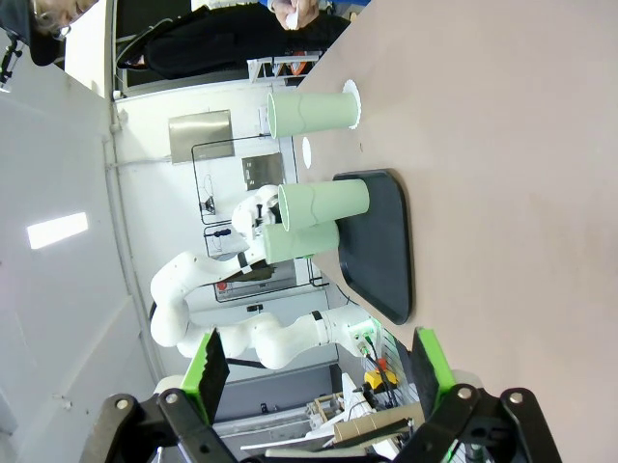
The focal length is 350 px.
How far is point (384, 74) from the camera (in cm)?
49.5
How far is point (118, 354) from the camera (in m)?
3.16
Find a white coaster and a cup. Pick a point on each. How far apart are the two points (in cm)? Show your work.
White coaster: at (351, 87), depth ~ 62.0 cm
Cup: at (307, 204), depth ~ 60.4 cm
Difference across the image ~ 24.5 cm
Depth difference = 62.0 - 60.4 = 1.6 cm
Total distance = sqrt(difference across the image**2 + depth difference**2) = sqrt(24.5**2 + 1.6**2) = 24.6 cm
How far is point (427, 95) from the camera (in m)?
0.40
